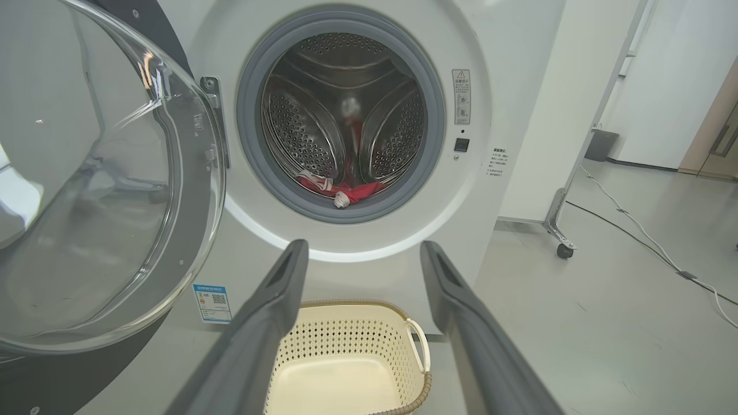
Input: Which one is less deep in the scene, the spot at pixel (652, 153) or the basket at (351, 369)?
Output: basket at (351, 369)
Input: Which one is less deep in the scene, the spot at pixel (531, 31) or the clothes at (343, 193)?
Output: spot at pixel (531, 31)
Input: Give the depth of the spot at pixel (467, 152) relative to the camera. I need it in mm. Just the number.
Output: 469
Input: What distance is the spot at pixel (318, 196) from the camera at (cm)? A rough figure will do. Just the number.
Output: 55
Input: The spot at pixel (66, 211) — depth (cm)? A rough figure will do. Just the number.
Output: 23
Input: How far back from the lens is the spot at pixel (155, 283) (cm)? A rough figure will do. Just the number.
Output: 31
